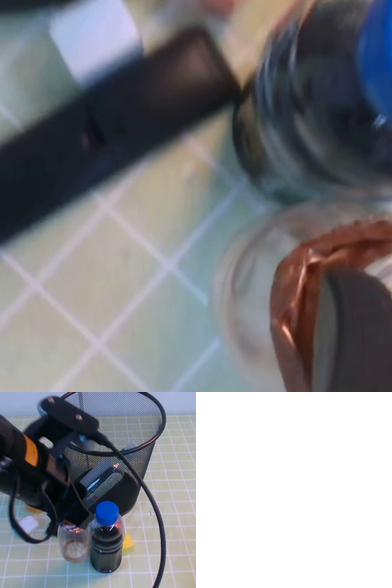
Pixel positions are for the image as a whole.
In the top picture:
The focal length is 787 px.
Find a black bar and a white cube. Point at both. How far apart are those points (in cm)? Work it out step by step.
Black bar: pixel (87, 136), depth ≈ 34.8 cm
White cube: pixel (95, 32), depth ≈ 33.0 cm
Offset in the image plane ≈ 4.4 cm
Depth offset = 34.8 - 33.0 = 1.8 cm
Distance = √(offset in the image plane² + depth offset²) = √(4.4² + 1.8²) = 4.8 cm
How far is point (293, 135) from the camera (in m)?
0.22
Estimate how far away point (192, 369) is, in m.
0.36
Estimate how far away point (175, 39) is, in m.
0.35
